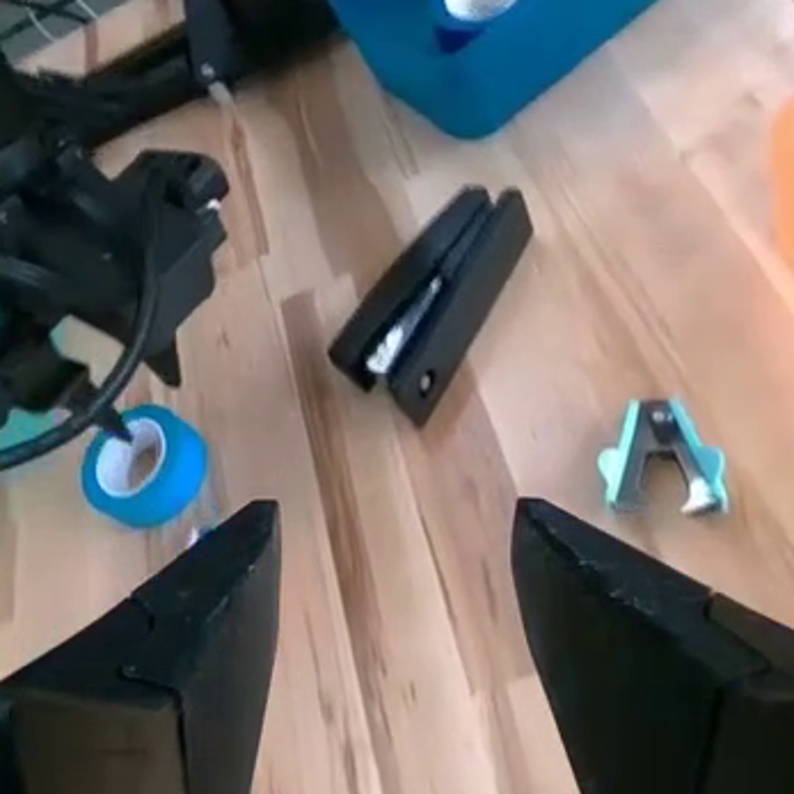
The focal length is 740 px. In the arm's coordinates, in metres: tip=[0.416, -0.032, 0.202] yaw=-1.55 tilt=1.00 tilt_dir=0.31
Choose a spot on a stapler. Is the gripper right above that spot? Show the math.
Stapler: pixel (431, 296)
Spot straight below the gripper: (593, 738)
Offset right in the picture ≈ -0.037 m
Offset up in the picture ≈ 0.195 m
Picture right, in the arm's axes = (cos(yaw), sin(yaw)) = (cos(-1.55), sin(-1.55)) = (0.021, -1.000)
Picture up, in the arm's axes = (-sin(yaw), cos(yaw)) = (1.000, 0.021)
Move = offset right × picture right + offset up × picture up = -0.037 × (0.021, -1.000) + 0.195 × (1.000, 0.021) = (0.194, 0.041) m
Goal = tip + move = (0.416, -0.032) + (0.194, 0.041) = (0.610, 0.009) m
Distance to move = √(0.194² + 0.041²) = 0.198 m
Lined up (within 0.02 m)? 0.198 ≥ 0.02, so no
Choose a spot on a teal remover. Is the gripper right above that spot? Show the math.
Teal remover: pixel (662, 458)
Spot straight below the gripper: (593, 738)
Offset right in the picture ≈ 0.046 m
Offset up in the picture ≈ 0.101 m
Picture right, in the arm's axes = (cos(yaw), sin(yaw)) = (cos(-1.55), sin(-1.55)) = (0.021, -1.000)
Picture up, in the arm's axes = (-sin(yaw), cos(yaw)) = (1.000, 0.021)
Move = offset right × picture right + offset up × picture up = 0.046 × (0.021, -1.000) + 0.101 × (1.000, 0.021) = (0.102, -0.044) m
Goal = tip + move = (0.416, -0.032) + (0.102, -0.044) = (0.518, -0.076) m
Distance to move = √(0.102² + (-0.044)²) = 0.111 m
Lined up (within 0.02 m)? 0.111 ≥ 0.02, so no
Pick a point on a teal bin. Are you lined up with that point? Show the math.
Teal bin: pixel (506, 40)
Spot straight below the gripper: (593, 738)
Offset right in the picture ≈ 0.023 m (as if seen from straight overhead; perspective puts the point's pixel left of the landing spot)
Offset up in the picture ≈ 0.319 m
Picture right, in the arm's axes = (cos(yaw), sin(yaw)) = (cos(-1.55), sin(-1.55)) = (0.021, -1.000)
Picture up, in the arm's axes = (-sin(yaw), cos(yaw)) = (1.000, 0.021)
Move = offset right × picture right + offset up × picture up = 0.023 × (0.021, -1.000) + 0.319 × (1.000, 0.021) = (0.319, -0.016) m
Goal = tip + move = (0.416, -0.032) + (0.319, -0.016) = (0.735, -0.048) m
Distance to move = √(0.319² + (-0.016)²) = 0.319 m
Lined up (within 0.02 m)? 0.319 ≥ 0.02, so no
